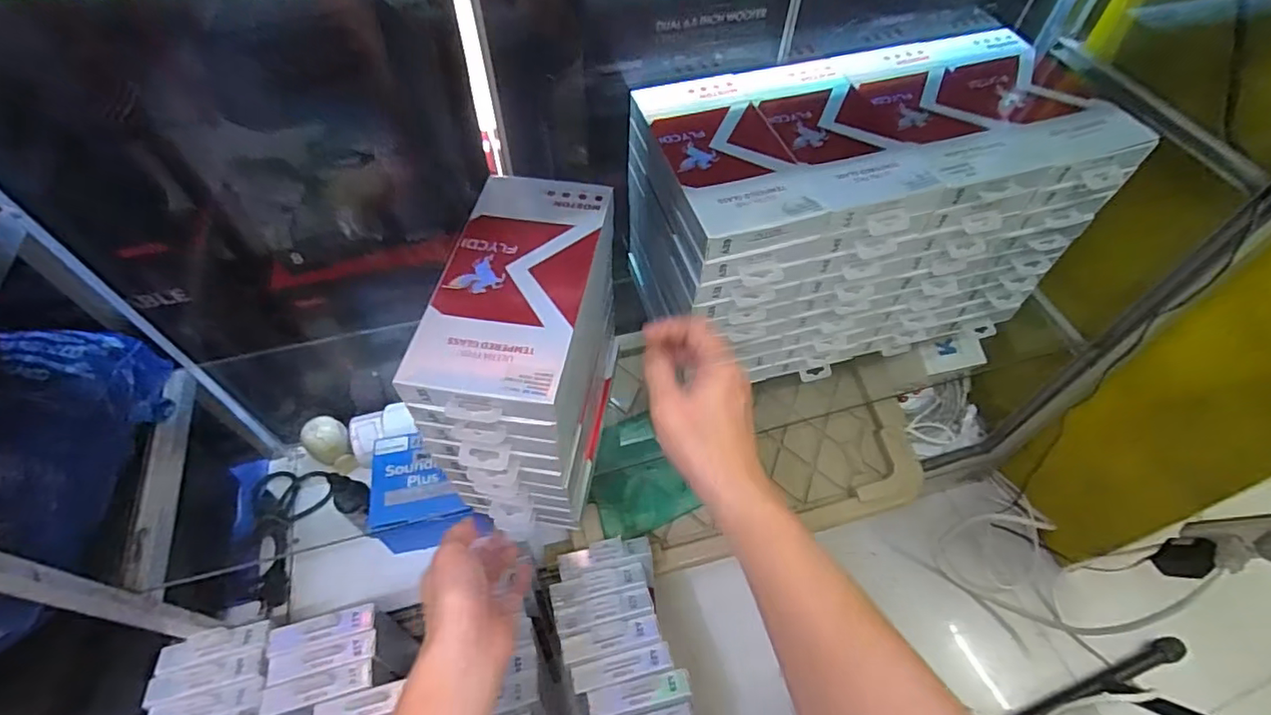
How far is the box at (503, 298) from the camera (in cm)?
40.5
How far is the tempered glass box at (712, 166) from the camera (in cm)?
49.4
